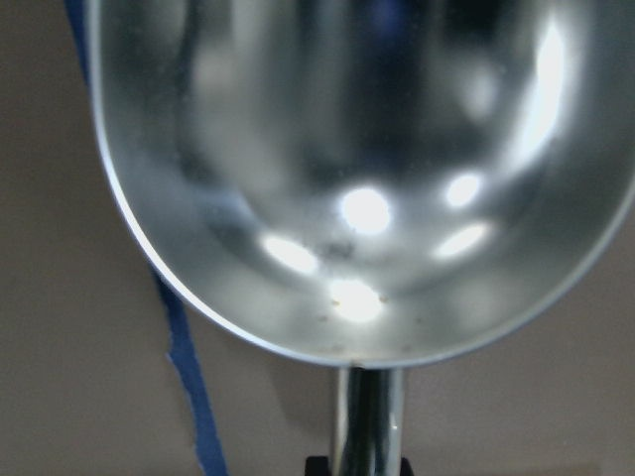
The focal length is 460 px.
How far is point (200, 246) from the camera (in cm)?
11.3
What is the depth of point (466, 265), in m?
0.12
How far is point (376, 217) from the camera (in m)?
0.13
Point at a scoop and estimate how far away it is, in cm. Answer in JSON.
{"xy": [371, 183], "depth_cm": 12.6}
